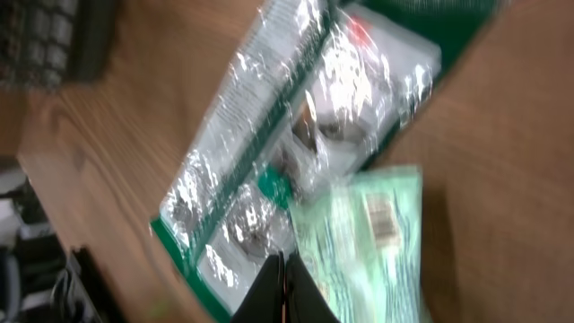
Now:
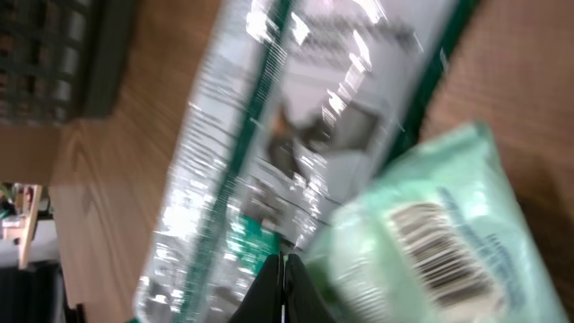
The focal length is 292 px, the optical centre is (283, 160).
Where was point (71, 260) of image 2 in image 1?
[64, 214]
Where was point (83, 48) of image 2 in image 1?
[77, 18]
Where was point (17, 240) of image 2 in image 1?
out of view
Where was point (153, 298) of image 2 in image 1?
[175, 211]
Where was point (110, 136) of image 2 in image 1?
[103, 99]
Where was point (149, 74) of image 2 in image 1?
[145, 45]
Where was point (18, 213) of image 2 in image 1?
out of view
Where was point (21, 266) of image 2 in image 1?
out of view
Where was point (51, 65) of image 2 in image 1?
[49, 33]
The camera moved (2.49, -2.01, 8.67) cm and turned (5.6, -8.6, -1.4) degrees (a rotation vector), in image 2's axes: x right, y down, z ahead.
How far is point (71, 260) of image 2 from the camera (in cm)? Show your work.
Match in image 1: (64, 214)
Lens distortion: small
With the camera's turn undone = (64, 214) rotated by (-5.6, 8.6, 1.4) degrees = (121, 233)
Disparity in x = 121 − 71 = 50 px
Pixels from centre = 121 − 283 = -162 px
Depth = (focal length × move right − pixels from centre × move ahead) / disparity = (292 × 2.49 − (-162) × 8.67) / 50 = (727.08 − (-1404.54)) / 50 = 2131.62 / 50 = 42.6 cm
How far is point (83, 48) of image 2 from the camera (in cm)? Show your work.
Match in image 1: (77, 18)
Lens distortion: small
With the camera's turn undone = (77, 18) rotated by (-5.6, 8.6, 1.4) degrees = (146, 58)
Disparity in x = 146 − 83 = 63 px
Pixels from centre = 146 − 283 = -137 px
Depth = (focal length × move right − pixels from centre × move ahead) / disparity = (292 × 2.49 − (-137) × 8.67) / 63 = (727.08 − (-1187.79)) / 63 = 1914.87 / 63 = 30.4 cm
